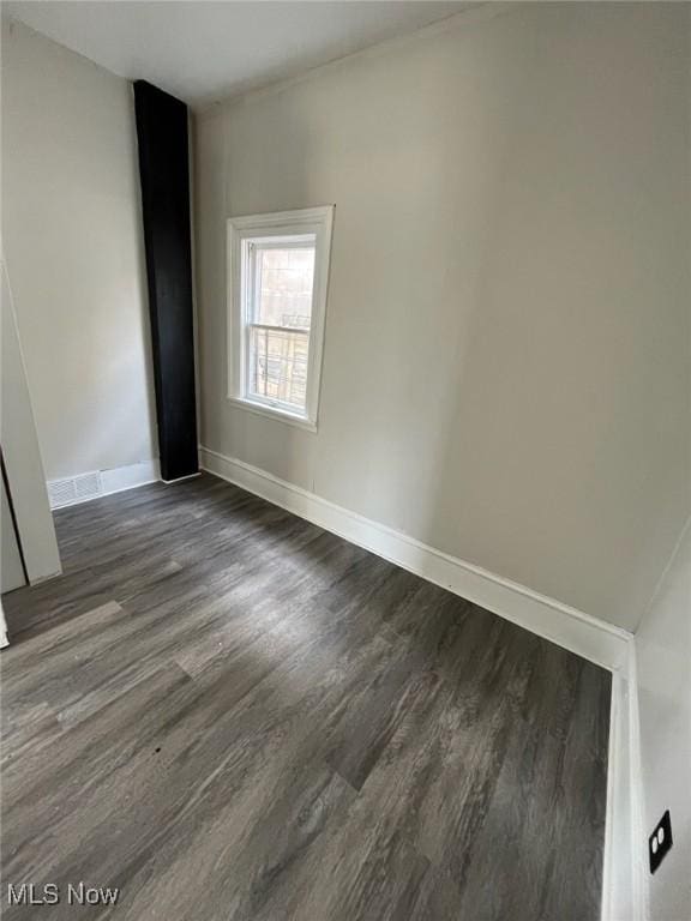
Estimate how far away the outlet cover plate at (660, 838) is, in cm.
93.6
